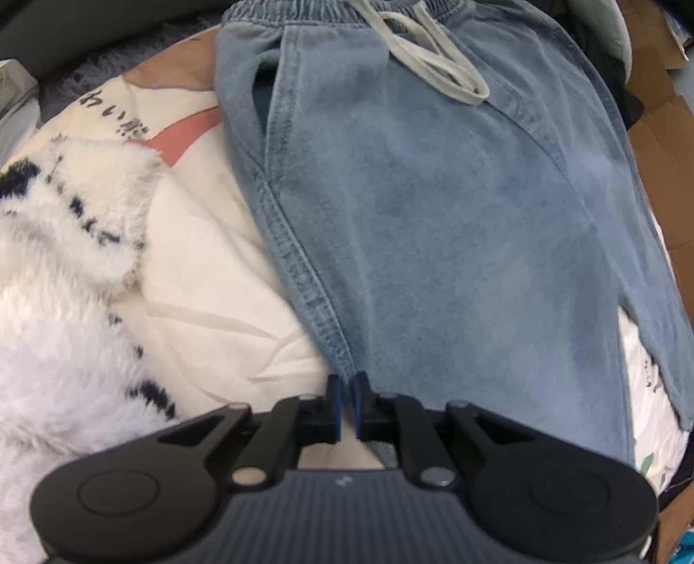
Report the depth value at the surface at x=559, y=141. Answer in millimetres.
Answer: 220 mm
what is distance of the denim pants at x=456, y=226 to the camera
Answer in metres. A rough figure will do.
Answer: 0.18 m
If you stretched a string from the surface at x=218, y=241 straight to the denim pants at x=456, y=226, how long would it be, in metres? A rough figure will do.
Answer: 0.13 m
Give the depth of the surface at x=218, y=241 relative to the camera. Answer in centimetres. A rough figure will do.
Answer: 15 cm
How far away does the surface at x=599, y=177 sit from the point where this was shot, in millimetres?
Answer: 249 mm
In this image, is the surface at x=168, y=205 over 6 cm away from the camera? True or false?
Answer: true
